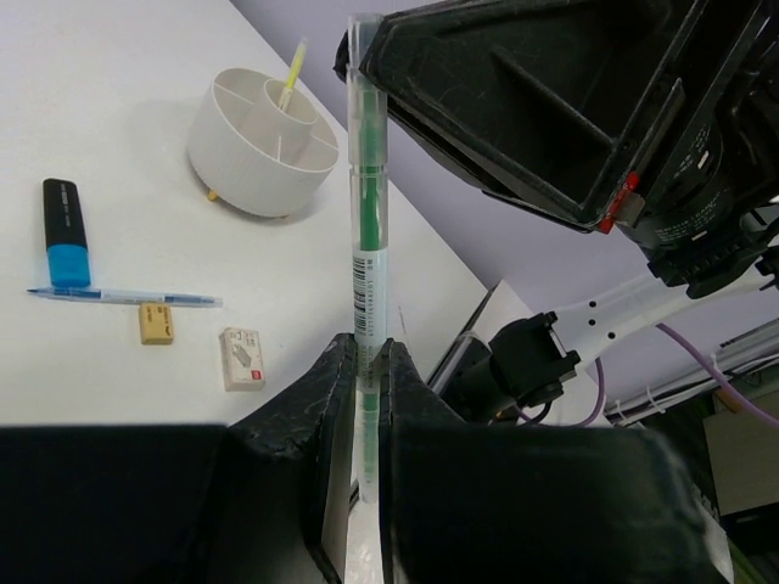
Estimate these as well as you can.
Please estimate the real-world length of the whitish eraser at (241, 358), taking its longest visible dimension.
1) 55 mm
2) 90 mm

1)

How wide does the whitish eraser at (241, 358) measure?
1) 8 mm
2) 32 mm
3) 65 mm
4) 16 mm

2)

whats closer to the camera the whitish eraser at (241, 358) or the pale yellow pen at (296, 66)
1) the whitish eraser
2) the pale yellow pen

1)

